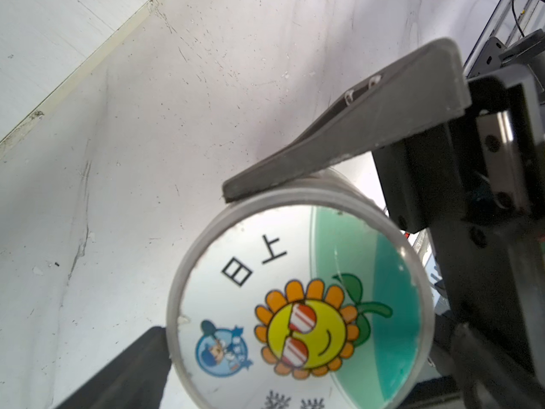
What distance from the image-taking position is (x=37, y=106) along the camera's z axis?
285mm

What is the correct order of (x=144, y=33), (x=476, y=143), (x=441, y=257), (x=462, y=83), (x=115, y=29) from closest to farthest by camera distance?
(x=462, y=83), (x=476, y=143), (x=441, y=257), (x=115, y=29), (x=144, y=33)

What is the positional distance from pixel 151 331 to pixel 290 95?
13.05 inches

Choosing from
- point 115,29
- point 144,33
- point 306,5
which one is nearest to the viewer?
point 115,29

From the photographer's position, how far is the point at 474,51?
0.415 meters

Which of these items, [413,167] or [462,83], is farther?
[413,167]

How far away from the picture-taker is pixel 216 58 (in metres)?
0.368

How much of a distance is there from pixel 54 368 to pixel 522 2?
825mm

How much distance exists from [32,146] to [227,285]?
1.163 feet

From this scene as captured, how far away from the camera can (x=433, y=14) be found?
1.339ft

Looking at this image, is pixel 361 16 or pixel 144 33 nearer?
pixel 144 33

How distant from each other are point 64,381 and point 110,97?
0.921 feet

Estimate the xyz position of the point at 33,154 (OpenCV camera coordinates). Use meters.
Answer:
(-0.248, -0.052, 0.343)

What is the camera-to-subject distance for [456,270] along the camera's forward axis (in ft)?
0.376

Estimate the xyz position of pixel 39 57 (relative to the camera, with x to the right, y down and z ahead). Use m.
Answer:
(-0.207, -0.126, 0.285)

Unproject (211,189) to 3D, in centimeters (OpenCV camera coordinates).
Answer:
(-7.0, -1.8, 36.1)

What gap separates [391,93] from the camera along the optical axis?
0.260ft

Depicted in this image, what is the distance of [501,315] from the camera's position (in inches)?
3.82

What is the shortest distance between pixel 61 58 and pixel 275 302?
31.5 cm

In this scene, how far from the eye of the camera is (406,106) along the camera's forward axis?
7.9 centimetres

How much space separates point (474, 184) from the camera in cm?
10.1

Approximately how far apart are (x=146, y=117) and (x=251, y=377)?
1.077 feet

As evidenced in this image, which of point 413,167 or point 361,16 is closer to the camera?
point 413,167
